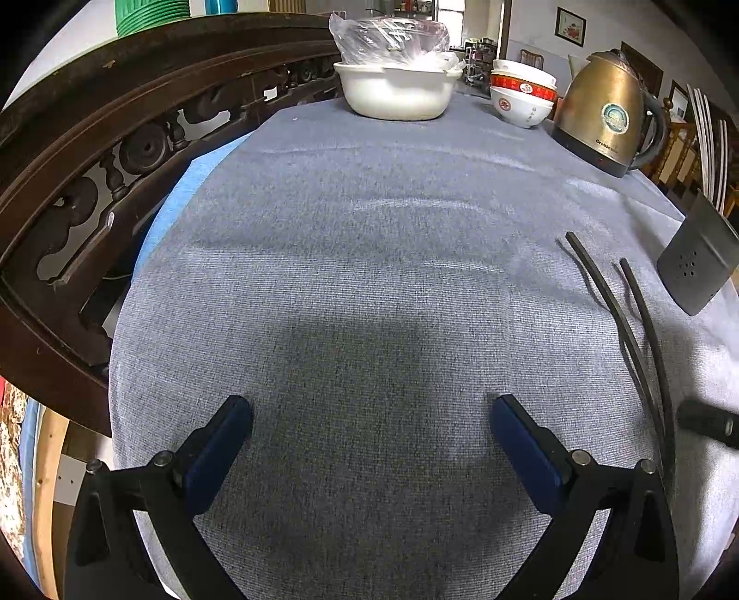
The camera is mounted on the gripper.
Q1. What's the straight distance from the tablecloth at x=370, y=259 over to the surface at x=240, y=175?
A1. Roughly 0.171 m.

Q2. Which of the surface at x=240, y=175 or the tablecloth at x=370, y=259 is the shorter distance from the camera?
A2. The tablecloth at x=370, y=259.

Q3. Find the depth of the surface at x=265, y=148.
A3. Roughly 0.260 m.

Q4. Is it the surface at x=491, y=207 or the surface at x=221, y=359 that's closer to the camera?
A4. The surface at x=221, y=359.

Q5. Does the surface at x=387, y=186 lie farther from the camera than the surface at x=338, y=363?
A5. Yes.

